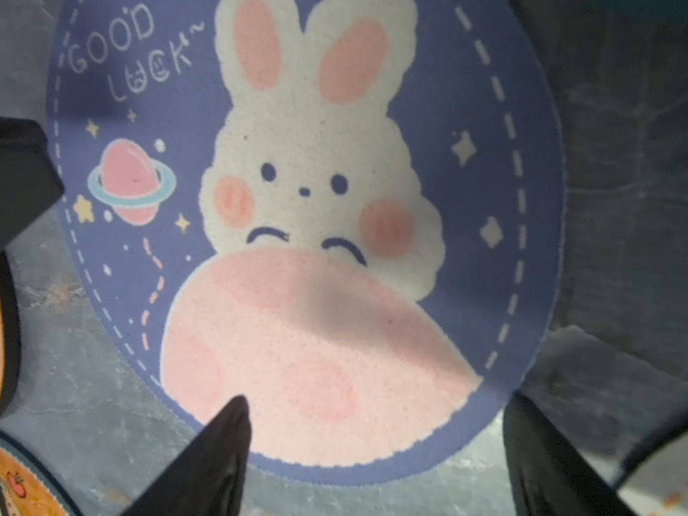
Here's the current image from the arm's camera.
wrist cam up-down from the gripper's centerline to the purple bunny coaster at pixel 314,167 (millimeters; count down as positive): -55
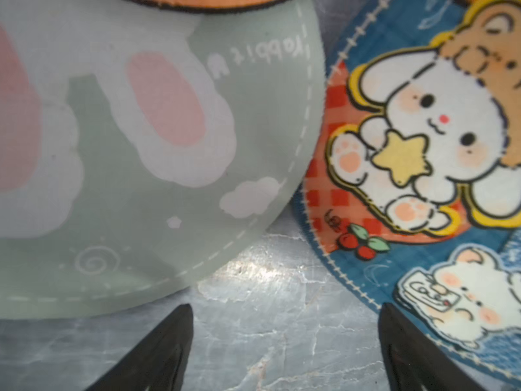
wrist cam up-down from the gripper's centerline to the green rabbit coaster at pixel 134,169 (millimeters; positive means down): -57
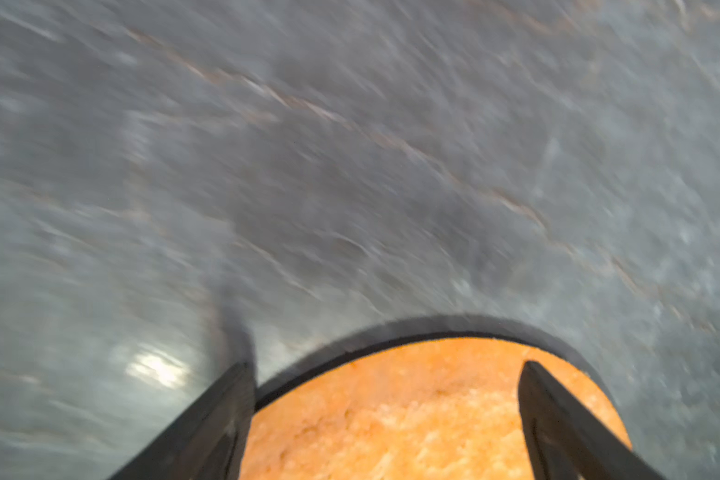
wrist cam up-down from the gripper's centerline to the disc at pixel 411,422 (millimeters; count down as positive): 21
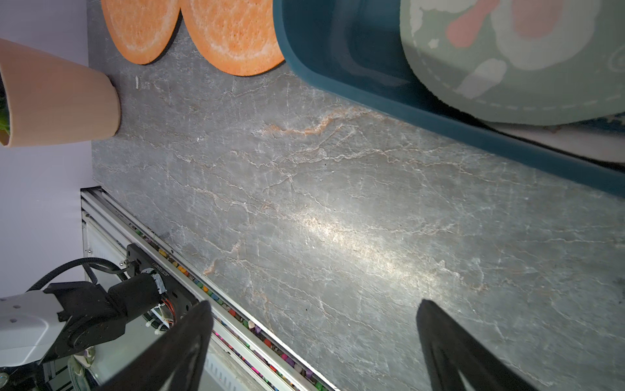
wrist cam up-down from the gripper's centerline to the pale green printed coaster at pixel 507,67 (millimeters; use signs: + is down): -92
